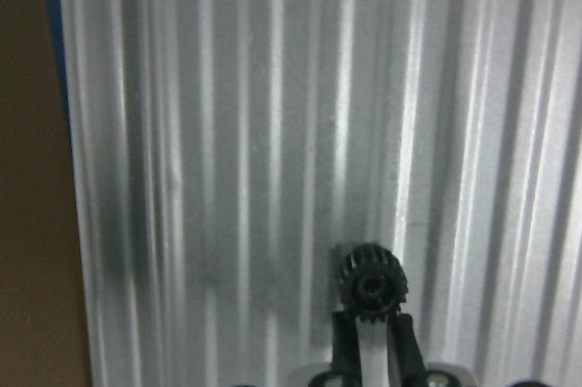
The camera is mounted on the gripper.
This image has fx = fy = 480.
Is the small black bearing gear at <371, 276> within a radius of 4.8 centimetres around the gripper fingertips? Yes.
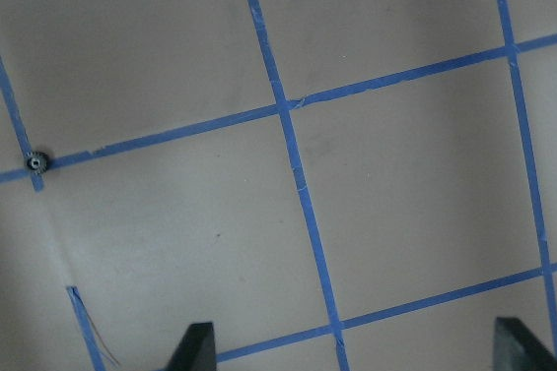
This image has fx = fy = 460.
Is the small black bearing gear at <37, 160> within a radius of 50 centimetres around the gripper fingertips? Yes.
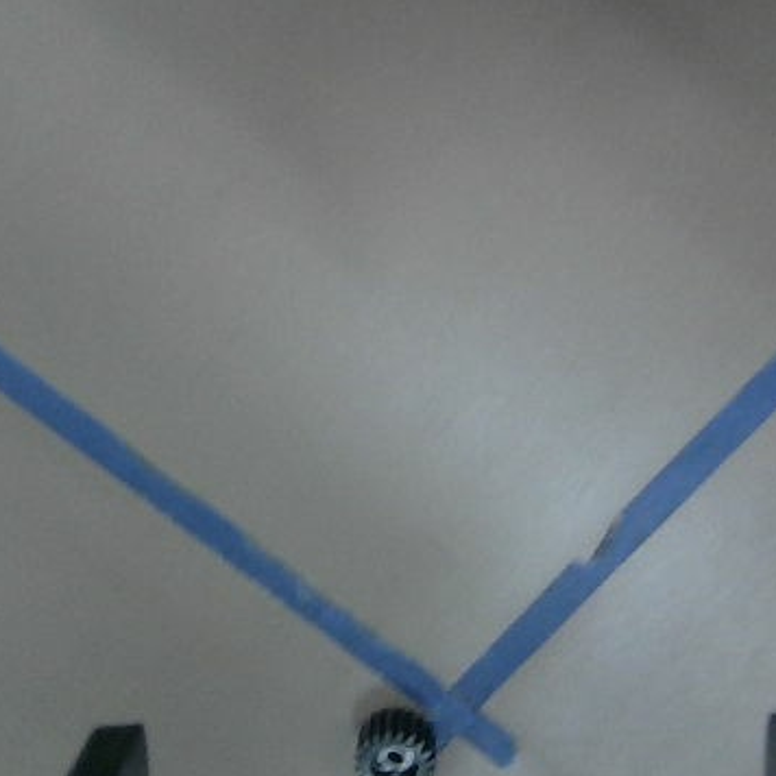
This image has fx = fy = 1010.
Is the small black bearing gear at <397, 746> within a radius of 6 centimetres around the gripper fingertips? No.
